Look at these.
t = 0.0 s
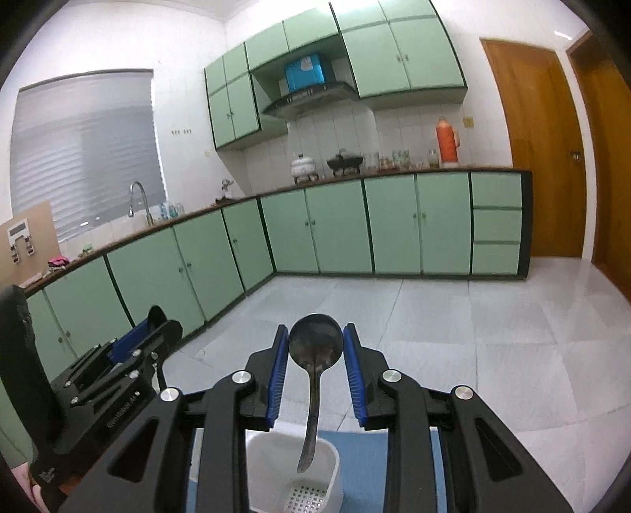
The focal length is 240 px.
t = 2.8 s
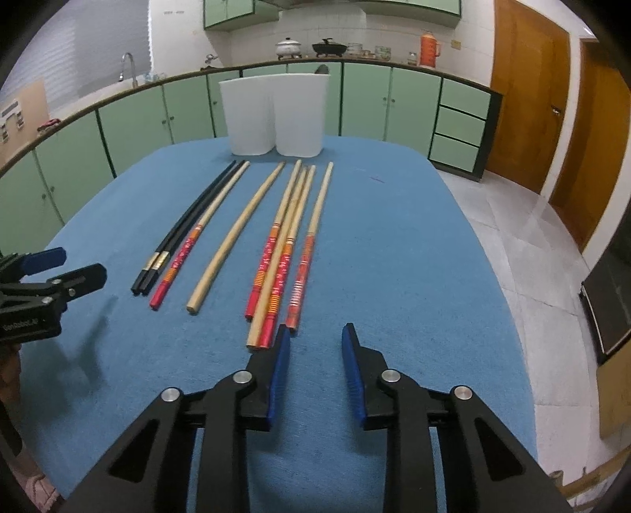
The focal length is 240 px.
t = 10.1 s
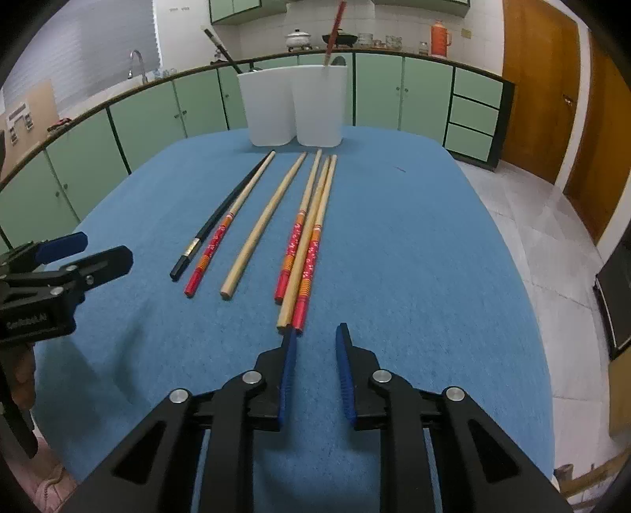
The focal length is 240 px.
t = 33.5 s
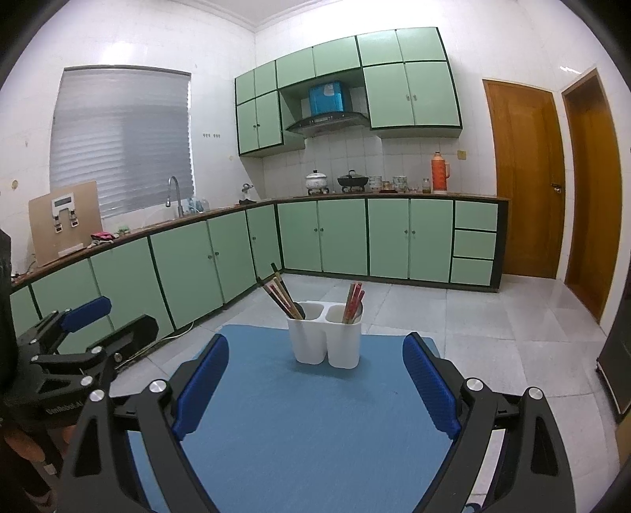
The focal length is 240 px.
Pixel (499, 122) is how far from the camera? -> Around 1.49 m.
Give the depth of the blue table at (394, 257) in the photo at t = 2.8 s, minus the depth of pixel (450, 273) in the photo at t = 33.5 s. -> -1.59 m.
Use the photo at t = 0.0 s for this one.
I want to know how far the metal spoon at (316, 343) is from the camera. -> Around 0.11 m.
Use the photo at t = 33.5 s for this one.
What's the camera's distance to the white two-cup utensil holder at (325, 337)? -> Around 0.46 m.
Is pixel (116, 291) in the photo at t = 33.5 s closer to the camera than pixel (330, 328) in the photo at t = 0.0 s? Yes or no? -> No.
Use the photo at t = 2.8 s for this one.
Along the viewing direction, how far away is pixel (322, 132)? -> Around 0.29 m.
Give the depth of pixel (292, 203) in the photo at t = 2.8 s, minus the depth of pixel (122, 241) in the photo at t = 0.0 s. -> -0.79 m.
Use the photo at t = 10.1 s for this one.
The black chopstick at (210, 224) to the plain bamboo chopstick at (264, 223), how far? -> Around 0.05 m.
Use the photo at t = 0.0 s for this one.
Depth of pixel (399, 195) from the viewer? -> Around 1.46 m.
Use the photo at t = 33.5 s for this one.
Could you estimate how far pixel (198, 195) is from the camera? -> Around 2.07 m.
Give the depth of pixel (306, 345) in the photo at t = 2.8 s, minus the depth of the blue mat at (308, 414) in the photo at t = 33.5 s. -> -0.24 m.
